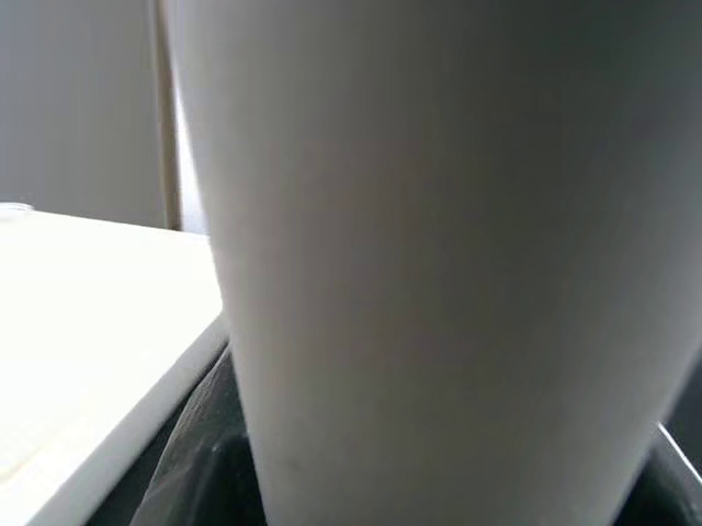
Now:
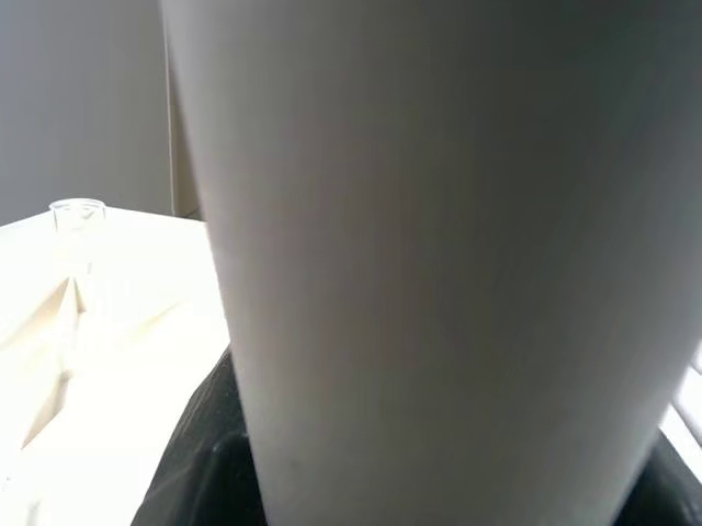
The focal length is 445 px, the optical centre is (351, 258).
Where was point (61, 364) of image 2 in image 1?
out of view
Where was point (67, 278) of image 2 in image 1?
out of view
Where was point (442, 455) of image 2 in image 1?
out of view
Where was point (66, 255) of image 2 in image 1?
out of view
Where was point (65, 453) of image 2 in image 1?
out of view
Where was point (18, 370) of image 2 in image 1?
out of view
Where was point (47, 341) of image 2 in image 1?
out of view
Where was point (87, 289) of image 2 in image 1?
out of view
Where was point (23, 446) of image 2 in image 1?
out of view
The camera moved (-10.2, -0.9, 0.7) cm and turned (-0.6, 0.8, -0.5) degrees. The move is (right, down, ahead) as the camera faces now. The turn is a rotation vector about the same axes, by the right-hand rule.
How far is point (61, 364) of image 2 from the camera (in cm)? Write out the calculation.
Same point in image 1: out of view, so can't triangulate
Estimated depth ≈ 25.8 cm
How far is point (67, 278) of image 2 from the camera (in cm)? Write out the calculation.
Same point in image 1: out of view, so can't triangulate
Estimated depth ≈ 34.4 cm
